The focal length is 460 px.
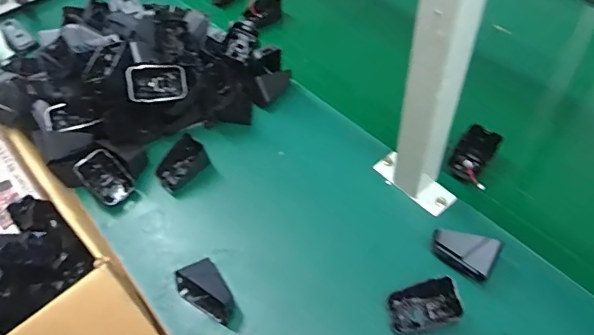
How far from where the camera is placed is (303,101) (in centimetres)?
67.6

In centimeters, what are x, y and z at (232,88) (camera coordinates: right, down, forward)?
(-9.3, -11.4, 65.9)

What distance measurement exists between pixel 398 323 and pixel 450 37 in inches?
10.89

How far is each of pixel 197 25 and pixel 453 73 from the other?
16.71 inches

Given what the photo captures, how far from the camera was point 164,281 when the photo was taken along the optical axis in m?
0.497

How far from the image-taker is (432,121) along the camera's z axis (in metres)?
0.450

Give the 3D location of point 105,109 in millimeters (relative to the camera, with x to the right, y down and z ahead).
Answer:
(-253, -76, 603)

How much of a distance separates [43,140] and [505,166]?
0.977m

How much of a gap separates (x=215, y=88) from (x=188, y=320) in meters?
0.320

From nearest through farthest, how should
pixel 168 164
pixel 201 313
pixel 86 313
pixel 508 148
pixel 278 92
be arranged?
1. pixel 86 313
2. pixel 201 313
3. pixel 168 164
4. pixel 278 92
5. pixel 508 148

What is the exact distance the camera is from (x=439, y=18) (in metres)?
0.371

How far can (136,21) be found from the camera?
0.678 metres

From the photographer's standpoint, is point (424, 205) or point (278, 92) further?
point (278, 92)

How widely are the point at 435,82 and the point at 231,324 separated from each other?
1.038 feet

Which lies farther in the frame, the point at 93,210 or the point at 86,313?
the point at 93,210

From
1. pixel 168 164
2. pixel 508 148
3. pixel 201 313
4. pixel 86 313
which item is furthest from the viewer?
pixel 508 148

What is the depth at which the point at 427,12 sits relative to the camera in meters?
0.376

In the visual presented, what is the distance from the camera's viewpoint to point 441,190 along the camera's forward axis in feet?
1.842

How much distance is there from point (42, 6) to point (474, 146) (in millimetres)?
885

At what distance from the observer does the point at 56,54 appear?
0.628m

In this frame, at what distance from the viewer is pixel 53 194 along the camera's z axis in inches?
22.31

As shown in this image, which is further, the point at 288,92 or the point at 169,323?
the point at 288,92

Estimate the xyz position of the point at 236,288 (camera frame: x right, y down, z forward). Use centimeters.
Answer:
(-6.7, 13.3, 50.4)
